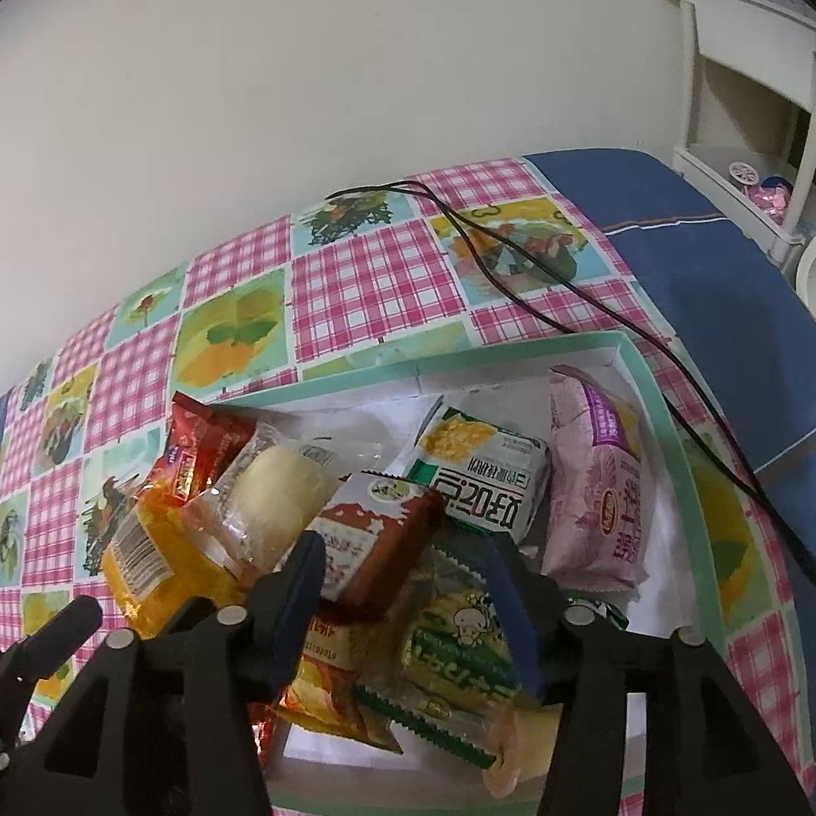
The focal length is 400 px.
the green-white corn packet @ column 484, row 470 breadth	6.2 centimeters.
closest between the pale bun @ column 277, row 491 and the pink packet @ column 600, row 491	The pink packet.
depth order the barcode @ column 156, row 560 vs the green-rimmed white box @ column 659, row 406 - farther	The green-rimmed white box.
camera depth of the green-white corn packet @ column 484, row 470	17.6 centimeters.
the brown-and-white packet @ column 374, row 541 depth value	14.2 centimeters.
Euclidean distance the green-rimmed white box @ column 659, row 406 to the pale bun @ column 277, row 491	19.7 centimeters.
